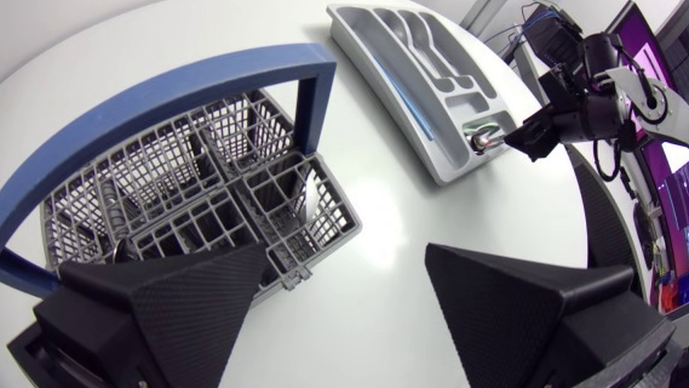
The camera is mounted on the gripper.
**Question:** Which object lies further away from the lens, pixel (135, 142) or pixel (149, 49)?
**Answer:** pixel (149, 49)

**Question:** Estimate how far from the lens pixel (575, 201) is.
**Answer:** 50.8 cm

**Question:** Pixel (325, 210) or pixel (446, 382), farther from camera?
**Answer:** pixel (446, 382)

